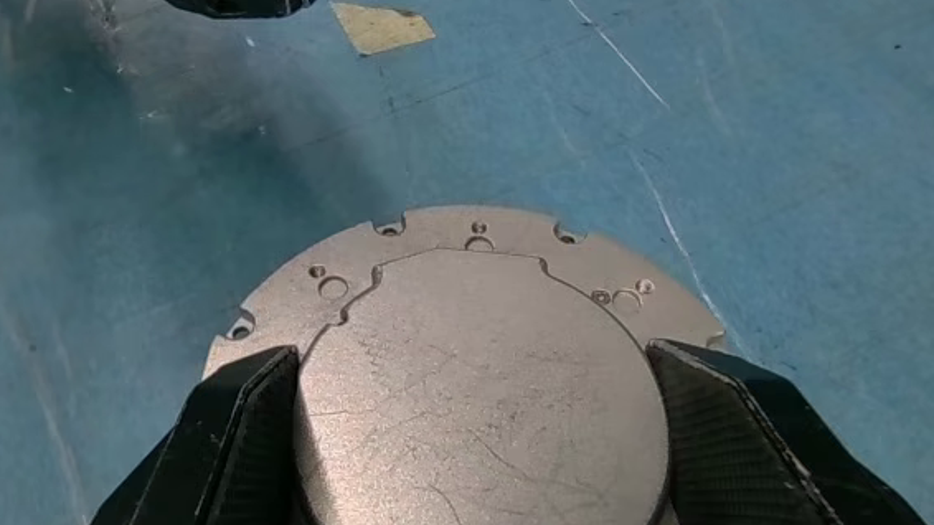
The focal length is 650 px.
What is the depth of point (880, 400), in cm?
13.5
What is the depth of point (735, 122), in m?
0.17
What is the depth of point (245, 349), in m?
0.11
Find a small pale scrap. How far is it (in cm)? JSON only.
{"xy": [378, 30], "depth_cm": 20.2}
